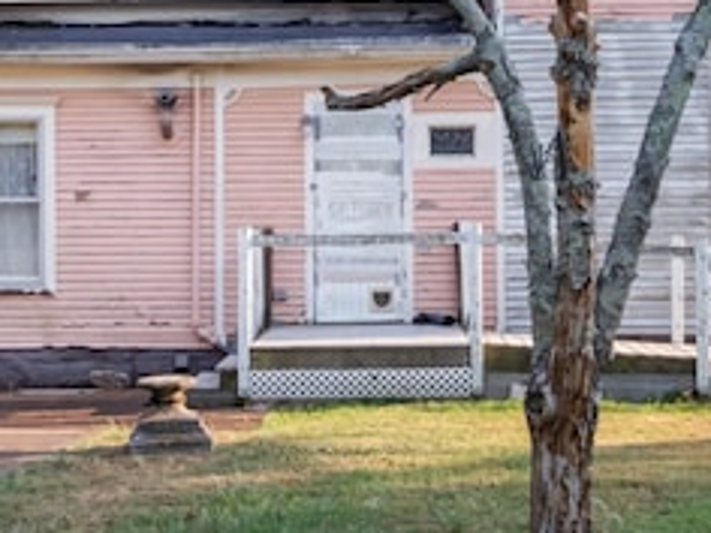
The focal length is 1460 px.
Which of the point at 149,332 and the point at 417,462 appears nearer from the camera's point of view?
the point at 417,462

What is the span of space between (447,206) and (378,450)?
5.26 metres

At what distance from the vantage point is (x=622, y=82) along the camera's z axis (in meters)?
14.3

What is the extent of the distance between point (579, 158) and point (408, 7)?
418 inches

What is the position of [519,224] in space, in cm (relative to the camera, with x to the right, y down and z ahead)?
(162, -42, 1436)

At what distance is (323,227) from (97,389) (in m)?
2.75

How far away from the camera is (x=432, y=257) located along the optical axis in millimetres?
14800

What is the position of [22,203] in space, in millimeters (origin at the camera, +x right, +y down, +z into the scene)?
(-3378, -649, 14834)

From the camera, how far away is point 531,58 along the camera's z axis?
46.7 feet

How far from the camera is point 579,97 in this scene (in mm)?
5388

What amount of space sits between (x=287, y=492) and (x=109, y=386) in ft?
21.1

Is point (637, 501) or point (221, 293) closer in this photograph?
point (637, 501)

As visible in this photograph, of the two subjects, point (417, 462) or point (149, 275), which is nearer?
point (417, 462)

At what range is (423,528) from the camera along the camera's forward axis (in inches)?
288

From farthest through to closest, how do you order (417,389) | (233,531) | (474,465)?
(417,389) > (474,465) > (233,531)

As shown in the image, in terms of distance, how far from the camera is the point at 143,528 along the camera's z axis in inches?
296

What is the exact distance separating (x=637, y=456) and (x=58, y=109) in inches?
302

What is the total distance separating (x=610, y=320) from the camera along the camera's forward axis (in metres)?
5.38

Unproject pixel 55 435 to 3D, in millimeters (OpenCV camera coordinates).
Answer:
(-2299, 1285, 11354)

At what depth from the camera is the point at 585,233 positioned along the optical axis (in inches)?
210

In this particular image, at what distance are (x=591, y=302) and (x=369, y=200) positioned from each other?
9413 mm

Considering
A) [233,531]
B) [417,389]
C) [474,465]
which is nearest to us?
[233,531]

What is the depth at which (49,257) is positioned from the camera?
14817 mm
